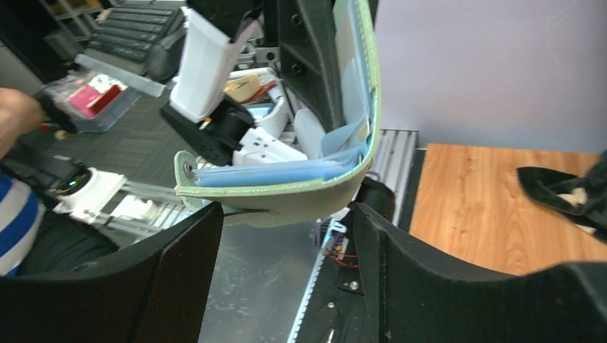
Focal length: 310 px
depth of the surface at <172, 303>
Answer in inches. 3.5 in from the camera.
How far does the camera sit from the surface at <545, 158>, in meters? The camera is 0.587 m from the surface at <545, 158>.
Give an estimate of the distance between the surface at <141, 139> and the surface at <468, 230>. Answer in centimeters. About 278.4 cm apart.
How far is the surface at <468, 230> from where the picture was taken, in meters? 0.536 m from the camera.
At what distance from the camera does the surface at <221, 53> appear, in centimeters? Somewhere near 33.2 cm.
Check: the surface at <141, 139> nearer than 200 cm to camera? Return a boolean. False
